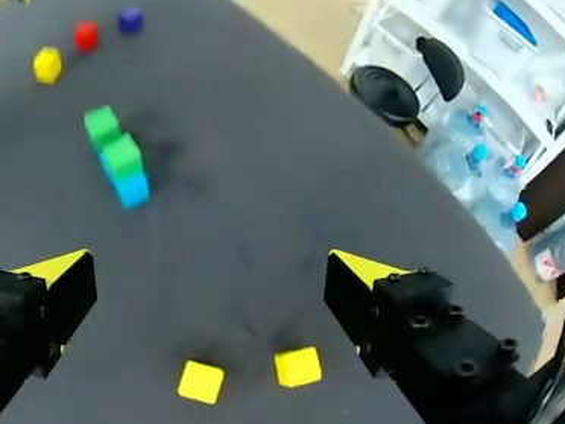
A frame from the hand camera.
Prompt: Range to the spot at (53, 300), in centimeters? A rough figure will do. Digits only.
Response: 7

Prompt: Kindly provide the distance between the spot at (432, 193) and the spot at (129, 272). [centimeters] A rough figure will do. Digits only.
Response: 40

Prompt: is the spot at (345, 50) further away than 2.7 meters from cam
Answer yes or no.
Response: No

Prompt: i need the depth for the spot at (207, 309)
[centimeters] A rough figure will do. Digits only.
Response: 29

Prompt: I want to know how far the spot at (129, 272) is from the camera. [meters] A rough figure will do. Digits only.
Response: 0.29

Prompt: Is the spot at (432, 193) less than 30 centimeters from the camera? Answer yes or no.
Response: No

